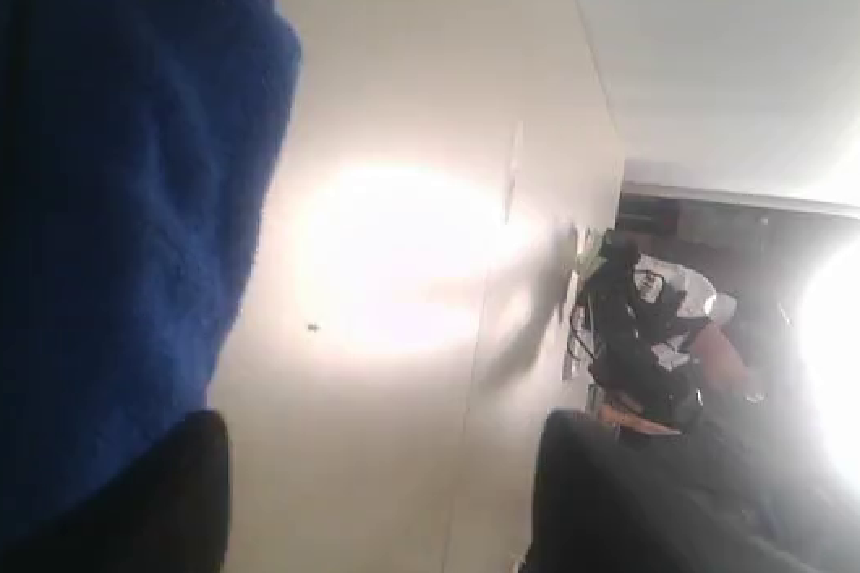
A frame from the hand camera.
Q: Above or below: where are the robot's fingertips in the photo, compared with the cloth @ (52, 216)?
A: below
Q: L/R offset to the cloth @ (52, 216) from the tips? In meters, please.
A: 0.062 to the left
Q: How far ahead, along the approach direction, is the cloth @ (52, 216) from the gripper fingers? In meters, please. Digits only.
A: 0.038
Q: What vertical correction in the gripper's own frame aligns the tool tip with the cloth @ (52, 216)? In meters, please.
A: 0.034 up
